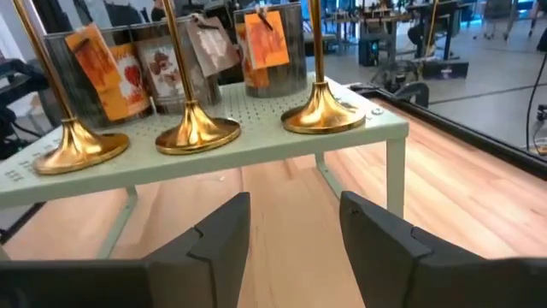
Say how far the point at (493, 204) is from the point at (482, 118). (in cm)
285.9
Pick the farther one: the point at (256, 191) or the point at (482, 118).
point at (482, 118)
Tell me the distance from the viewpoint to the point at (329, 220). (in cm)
34.1
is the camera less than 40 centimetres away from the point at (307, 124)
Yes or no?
yes
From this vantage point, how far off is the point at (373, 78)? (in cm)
272.0
